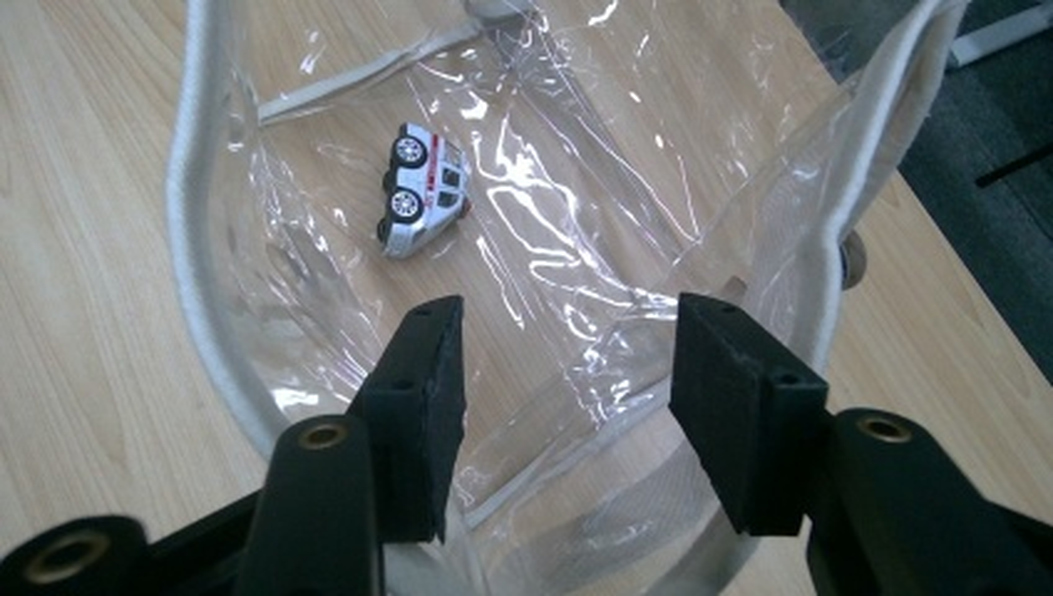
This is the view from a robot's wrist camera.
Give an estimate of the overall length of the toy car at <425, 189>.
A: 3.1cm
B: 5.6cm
B
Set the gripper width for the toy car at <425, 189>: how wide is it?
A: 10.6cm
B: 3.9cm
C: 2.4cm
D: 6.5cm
B
